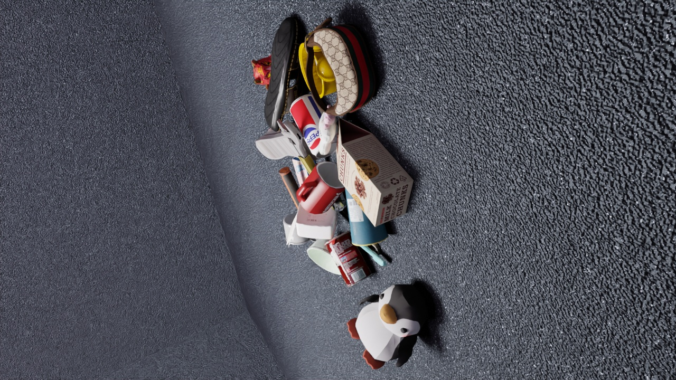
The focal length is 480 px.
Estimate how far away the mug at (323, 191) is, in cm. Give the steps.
Edges: (336, 163), (301, 207)
Actual size ~ 12.6 cm
Size in the image = sqrt((336 - 301)**2 + (207 - 163)**2) = 56 px
Distance from the camera = focal length * actual size / size in the image = 480 * 12.6 / 56 = 108.0 cm
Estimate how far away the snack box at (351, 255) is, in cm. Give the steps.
Edges: (335, 237), (360, 280)
Actual size ~ 12.2 cm
Size in the image = sqrt((360 - 335)**2 + (280 - 237)**2) = 50 px
Distance from the camera = focal length * actual size / size in the image = 480 * 12.2 / 50 = 117.1 cm
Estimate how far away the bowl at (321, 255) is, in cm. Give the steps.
Edges: (320, 239), (333, 273)
Actual size ~ 9.8 cm
Size in the image = sqrt((333 - 320)**2 + (273 - 239)**2) = 36 px
Distance from the camera = focal length * actual size / size in the image = 480 * 9.8 / 36 = 130.7 cm
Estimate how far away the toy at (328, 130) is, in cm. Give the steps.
Edges: (329, 106), (327, 155)
Actual size ~ 9.7 cm
Size in the image = sqrt((329 - 327)**2 + (155 - 106)**2) = 49 px
Distance from the camera = focal length * actual size / size in the image = 480 * 9.7 / 49 = 95.0 cm
